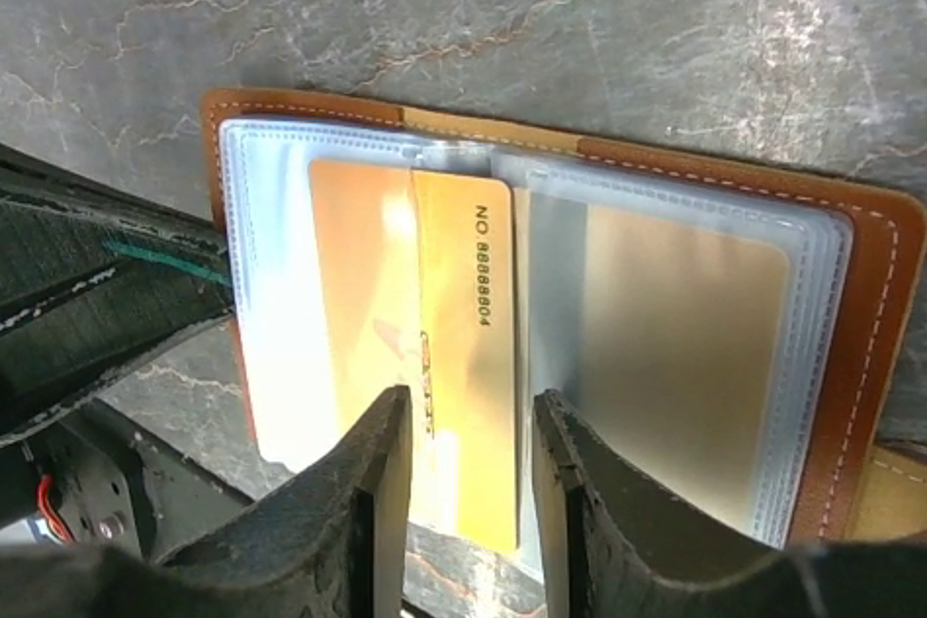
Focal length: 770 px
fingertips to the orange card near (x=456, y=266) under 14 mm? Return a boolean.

false

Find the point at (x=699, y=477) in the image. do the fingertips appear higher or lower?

higher

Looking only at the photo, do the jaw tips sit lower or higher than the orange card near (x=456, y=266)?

lower

